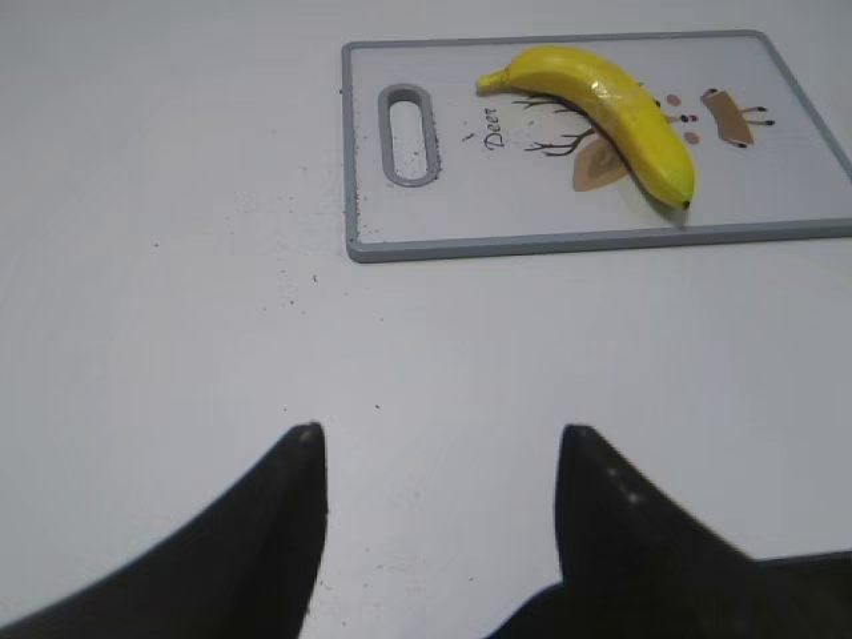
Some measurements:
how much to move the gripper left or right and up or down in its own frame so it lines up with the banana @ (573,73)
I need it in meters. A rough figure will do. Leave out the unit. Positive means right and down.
(0.10, -0.06)
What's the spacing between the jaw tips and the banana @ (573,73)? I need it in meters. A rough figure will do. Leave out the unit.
0.43
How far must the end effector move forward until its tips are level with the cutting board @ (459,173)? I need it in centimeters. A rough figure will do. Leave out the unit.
36
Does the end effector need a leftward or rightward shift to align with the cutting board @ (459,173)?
right
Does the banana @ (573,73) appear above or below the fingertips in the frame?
above
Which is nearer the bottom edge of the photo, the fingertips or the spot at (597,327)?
the fingertips
